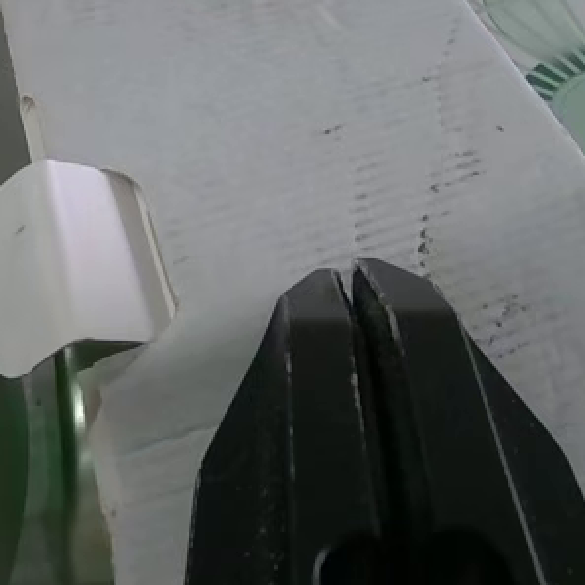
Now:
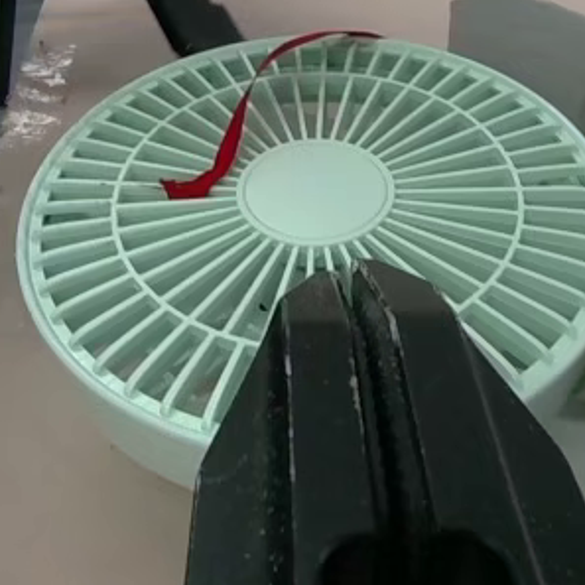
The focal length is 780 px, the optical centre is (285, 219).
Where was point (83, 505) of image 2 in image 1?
out of view
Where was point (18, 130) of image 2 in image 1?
out of view
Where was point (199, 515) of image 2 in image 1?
on the gripper
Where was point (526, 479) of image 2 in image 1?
on the gripper
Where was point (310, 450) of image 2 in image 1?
on the gripper
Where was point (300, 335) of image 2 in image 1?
on the gripper
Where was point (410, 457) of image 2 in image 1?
on the gripper
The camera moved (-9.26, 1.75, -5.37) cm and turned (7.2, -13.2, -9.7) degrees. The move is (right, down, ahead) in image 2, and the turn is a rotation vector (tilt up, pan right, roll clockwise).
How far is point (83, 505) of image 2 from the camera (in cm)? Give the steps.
Same point in image 1: out of view, so can't triangulate
Depth by eye ≈ 20.8 cm
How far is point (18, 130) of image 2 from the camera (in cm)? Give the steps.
Same point in image 1: out of view, so can't triangulate
Depth by eye ≈ 33.4 cm
